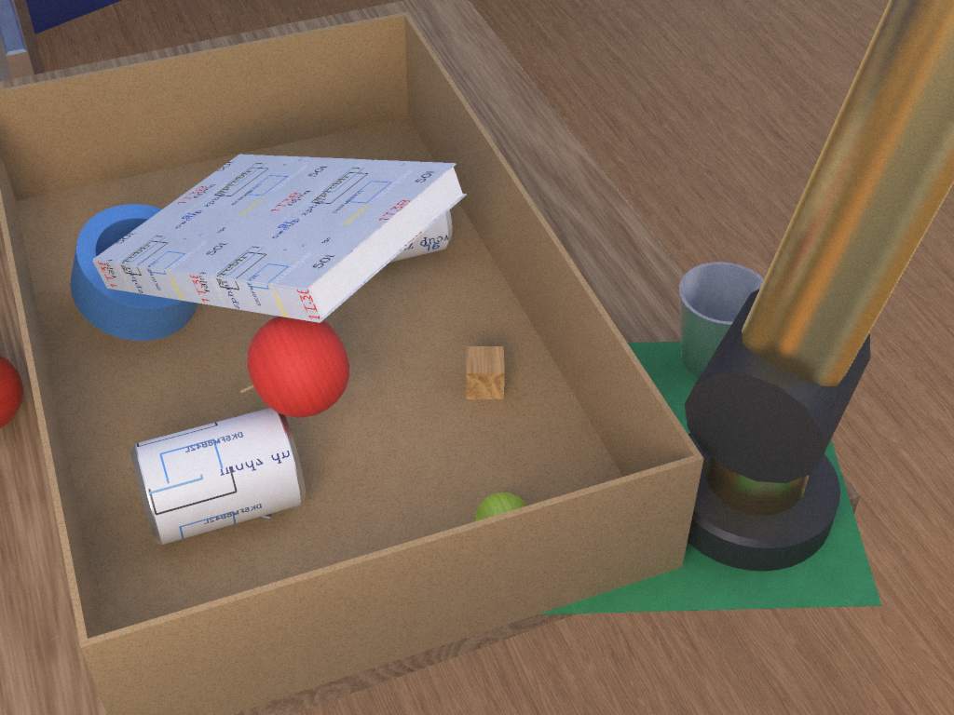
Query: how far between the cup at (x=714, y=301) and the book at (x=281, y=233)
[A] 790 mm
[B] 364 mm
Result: B
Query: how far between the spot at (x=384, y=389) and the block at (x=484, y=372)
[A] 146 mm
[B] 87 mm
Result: B
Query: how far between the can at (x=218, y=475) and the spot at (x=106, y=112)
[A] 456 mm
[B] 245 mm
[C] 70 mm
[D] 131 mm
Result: A
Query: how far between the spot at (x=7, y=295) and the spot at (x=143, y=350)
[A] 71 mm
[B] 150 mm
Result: B
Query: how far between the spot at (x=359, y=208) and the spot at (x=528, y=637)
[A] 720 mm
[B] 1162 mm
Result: B
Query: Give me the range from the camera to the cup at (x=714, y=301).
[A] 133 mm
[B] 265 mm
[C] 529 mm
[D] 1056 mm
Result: D
